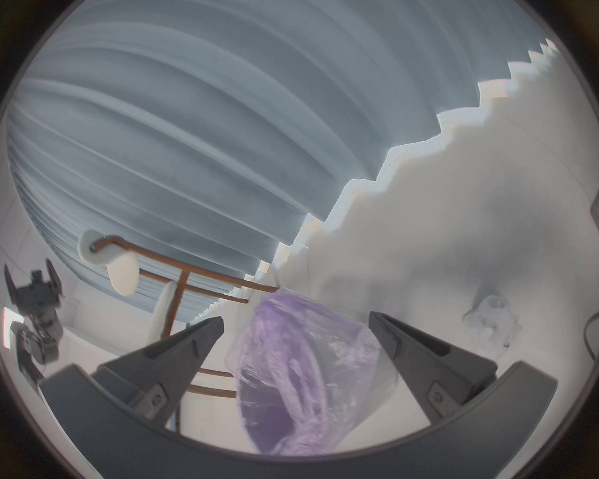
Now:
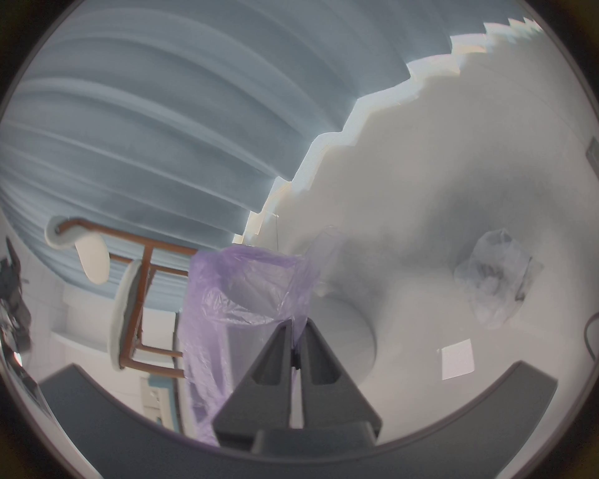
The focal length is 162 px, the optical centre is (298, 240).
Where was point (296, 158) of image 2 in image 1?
[330, 199]
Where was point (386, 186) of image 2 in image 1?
[413, 239]
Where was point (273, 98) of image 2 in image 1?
[313, 145]
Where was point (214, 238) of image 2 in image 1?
[242, 263]
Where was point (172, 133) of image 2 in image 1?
[215, 168]
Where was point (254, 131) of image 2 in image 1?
[294, 175]
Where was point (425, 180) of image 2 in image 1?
[447, 240]
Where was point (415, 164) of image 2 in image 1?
[440, 223]
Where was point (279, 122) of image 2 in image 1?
[316, 166]
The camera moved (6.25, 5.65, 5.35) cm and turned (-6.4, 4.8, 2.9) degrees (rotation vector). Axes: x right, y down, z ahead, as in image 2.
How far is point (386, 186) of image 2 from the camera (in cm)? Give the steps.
In image 1: (413, 239)
Lens distortion: too large to triangulate
Depth by eye ≈ 28.7 cm
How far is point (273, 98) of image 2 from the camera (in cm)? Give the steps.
In image 1: (313, 145)
Lens distortion: too large to triangulate
Depth by eye ≈ 35.0 cm
